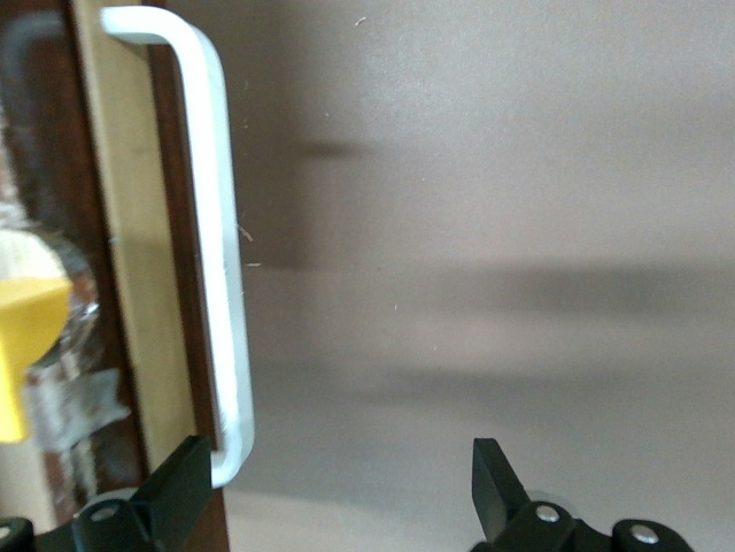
How far the fingers are from the handle located at (218, 231), in mm? No need to be exact. Answer in JSON.

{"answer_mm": 90}

Tell me the horizontal and vertical moves to align the end effector with the block located at (22, 344). Give it in mm. No need to be exact. Answer in JSON. Count left and up as positive.

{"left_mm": 89, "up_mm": 47}

Could you estimate how far the block located at (22, 344) is from the camera, in mm? No need to be exact. Answer in JSON.

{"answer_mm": 125}

